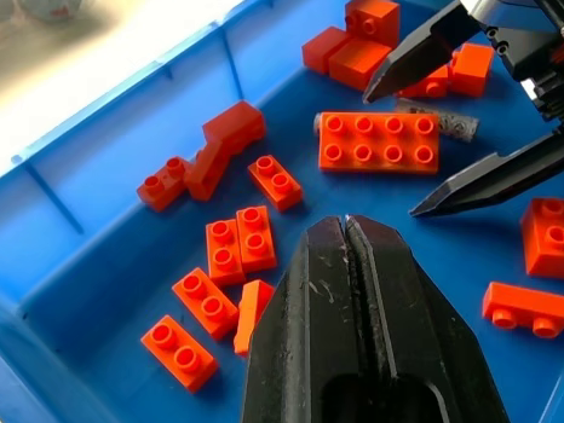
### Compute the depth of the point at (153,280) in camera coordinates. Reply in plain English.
The range from the camera to the point at (153,280) is 8.5 in.

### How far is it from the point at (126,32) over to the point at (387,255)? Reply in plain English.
The segment joining the point at (126,32) and the point at (387,255) has a length of 13.5 in.

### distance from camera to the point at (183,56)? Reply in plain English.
The distance between the lens and the point at (183,56) is 9.0 in.

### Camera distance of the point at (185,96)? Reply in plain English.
Looking through the camera, the point at (185,96) is about 9.4 in away.

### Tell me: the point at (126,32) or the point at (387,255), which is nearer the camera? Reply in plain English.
Measured from the camera, the closer of the point at (126,32) and the point at (387,255) is the point at (387,255).

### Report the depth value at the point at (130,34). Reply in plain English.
The distance from the camera to the point at (130,34) comes out to 14.0 in.

